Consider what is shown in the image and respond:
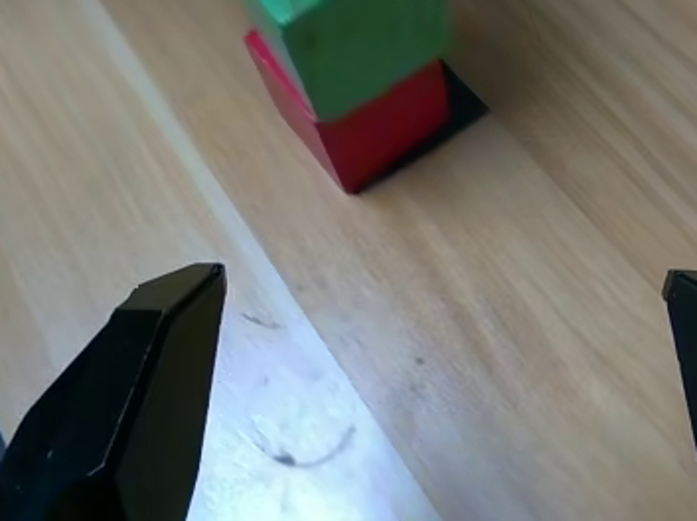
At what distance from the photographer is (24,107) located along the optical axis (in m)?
0.273

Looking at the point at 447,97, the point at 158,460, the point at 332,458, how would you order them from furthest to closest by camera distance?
the point at 447,97
the point at 332,458
the point at 158,460

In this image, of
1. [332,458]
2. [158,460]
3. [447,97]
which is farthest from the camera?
[447,97]

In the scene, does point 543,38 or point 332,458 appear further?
point 543,38

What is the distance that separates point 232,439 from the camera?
210 mm

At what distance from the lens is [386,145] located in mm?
222

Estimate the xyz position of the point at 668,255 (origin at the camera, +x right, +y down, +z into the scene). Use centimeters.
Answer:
(8.5, -0.1, 20.4)

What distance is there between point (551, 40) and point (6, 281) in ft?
0.608

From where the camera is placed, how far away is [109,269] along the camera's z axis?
0.786 feet

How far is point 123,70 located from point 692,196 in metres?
0.188

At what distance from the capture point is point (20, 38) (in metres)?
0.287

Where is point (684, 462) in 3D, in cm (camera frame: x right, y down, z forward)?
(8.0, 4.8, 18.3)

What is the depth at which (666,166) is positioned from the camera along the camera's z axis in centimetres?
21.4

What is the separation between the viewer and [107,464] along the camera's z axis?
81 millimetres

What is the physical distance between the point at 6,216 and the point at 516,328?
0.545ft

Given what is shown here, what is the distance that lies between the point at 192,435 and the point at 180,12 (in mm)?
203

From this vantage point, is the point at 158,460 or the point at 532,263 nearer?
the point at 158,460

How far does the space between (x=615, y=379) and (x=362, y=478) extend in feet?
0.225

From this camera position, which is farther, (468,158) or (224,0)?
(224,0)

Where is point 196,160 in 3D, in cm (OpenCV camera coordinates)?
(-4.8, -3.2, 24.9)

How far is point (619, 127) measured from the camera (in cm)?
22.2

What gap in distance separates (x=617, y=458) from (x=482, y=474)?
0.107 feet

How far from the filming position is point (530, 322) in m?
0.205
